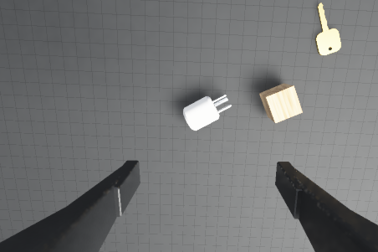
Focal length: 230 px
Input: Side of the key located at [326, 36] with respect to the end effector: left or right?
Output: Right
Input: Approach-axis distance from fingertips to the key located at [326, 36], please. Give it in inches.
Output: 5.7 inches
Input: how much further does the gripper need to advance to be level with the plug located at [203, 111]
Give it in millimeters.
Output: 117 millimeters
